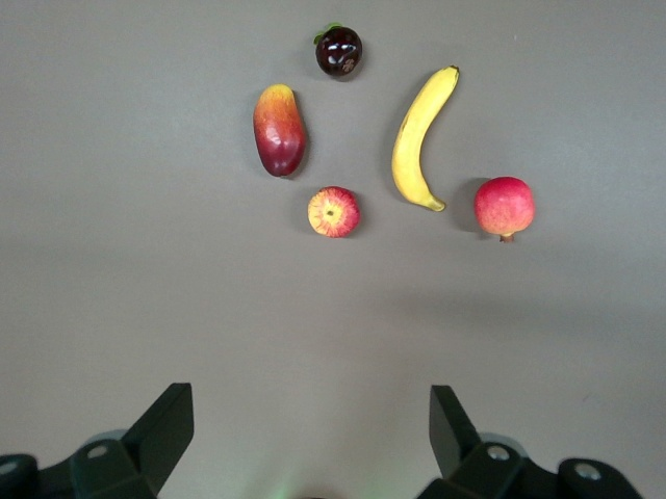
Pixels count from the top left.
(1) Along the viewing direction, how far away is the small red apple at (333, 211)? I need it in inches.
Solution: Depth: 21.1 in.
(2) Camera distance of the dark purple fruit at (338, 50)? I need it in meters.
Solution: Roughly 0.509 m from the viewpoint.
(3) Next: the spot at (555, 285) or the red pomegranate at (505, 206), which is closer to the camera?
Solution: The red pomegranate at (505, 206), by the look of it.
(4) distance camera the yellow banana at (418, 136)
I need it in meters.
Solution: Around 0.532 m.
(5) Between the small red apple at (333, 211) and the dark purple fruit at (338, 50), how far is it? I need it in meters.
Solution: Roughly 0.204 m.
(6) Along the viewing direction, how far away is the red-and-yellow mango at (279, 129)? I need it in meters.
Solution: It's about 0.528 m away.
